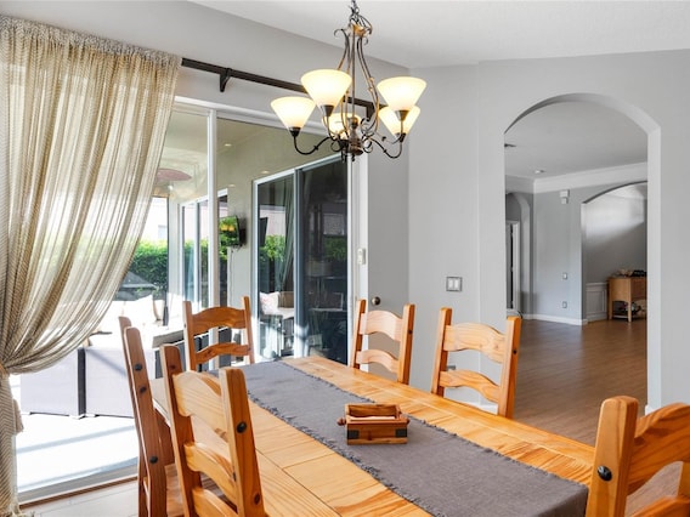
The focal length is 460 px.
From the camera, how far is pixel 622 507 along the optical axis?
70cm

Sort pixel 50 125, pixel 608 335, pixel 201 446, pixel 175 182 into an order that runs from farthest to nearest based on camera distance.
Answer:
pixel 608 335 → pixel 175 182 → pixel 50 125 → pixel 201 446

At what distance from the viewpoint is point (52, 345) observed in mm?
2282

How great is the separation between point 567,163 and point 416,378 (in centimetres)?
541

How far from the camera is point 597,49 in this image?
11.1ft

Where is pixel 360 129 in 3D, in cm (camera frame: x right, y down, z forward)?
(8, -70, 245)

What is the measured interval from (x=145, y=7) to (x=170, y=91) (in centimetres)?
51

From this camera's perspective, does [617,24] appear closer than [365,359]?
No

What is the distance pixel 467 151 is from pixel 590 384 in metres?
2.76

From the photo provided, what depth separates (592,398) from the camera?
4089mm

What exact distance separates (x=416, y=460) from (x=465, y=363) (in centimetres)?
256

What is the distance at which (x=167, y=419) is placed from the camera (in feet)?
5.56

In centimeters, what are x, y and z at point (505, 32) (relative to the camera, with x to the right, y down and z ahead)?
(110, -155, 311)

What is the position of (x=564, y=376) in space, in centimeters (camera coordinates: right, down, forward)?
(234, 126, 482)

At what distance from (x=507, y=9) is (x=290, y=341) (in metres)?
2.72

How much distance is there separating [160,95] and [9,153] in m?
0.79

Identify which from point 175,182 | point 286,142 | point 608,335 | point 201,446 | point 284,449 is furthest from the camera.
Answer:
point 608,335

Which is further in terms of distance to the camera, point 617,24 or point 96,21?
point 617,24

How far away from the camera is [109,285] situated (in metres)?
2.44

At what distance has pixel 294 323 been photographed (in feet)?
11.7

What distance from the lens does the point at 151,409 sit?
1.45m

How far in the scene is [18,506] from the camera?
7.40 feet

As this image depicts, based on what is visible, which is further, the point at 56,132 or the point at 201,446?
the point at 56,132
